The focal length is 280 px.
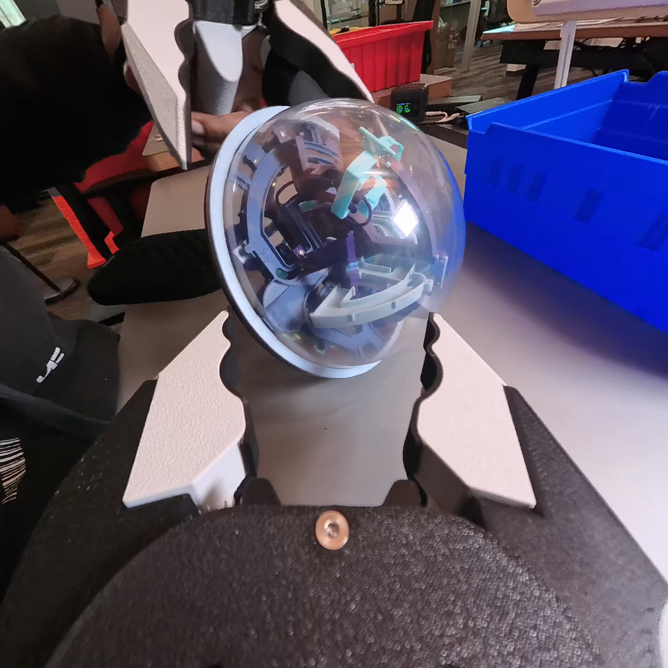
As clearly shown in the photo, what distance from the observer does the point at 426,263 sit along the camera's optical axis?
13.2 cm

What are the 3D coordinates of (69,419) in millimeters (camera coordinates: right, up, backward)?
(-170, -55, -180)

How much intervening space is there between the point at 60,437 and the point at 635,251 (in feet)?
1.34

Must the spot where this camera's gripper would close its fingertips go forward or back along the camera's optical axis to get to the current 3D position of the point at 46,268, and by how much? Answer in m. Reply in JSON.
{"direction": "forward", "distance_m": 1.810}

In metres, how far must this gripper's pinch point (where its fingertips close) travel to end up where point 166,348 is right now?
0.20

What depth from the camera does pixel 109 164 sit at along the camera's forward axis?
84.8cm

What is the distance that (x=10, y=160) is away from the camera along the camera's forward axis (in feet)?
0.84

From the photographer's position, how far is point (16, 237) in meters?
2.44

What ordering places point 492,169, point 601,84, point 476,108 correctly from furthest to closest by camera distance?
point 476,108
point 601,84
point 492,169

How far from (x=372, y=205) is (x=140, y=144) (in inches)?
41.48

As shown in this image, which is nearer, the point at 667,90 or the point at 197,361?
the point at 197,361

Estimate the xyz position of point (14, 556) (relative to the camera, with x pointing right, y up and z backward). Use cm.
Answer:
(-16.3, -11.3, -14.3)

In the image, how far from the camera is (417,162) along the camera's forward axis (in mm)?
130

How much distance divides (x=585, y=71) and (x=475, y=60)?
296.6cm

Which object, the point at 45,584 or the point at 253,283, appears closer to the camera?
the point at 45,584

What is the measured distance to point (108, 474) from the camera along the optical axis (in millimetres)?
62

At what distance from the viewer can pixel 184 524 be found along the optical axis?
0.05 metres

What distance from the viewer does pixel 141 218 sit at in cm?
93.0

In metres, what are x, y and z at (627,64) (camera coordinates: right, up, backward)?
(1.235, 1.136, -1.179)

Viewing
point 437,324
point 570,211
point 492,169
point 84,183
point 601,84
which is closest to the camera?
point 437,324

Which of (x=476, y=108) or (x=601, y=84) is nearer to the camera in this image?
(x=601, y=84)

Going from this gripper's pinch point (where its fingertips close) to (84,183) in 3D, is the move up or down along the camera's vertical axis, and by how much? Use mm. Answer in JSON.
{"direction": "up", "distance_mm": 450}

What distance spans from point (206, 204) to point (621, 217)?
10.60 inches

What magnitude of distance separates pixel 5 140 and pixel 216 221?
287mm

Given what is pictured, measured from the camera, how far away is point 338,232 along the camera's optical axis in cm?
12.6

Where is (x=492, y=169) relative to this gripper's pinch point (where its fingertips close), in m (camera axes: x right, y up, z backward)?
(0.155, 0.147, -0.121)
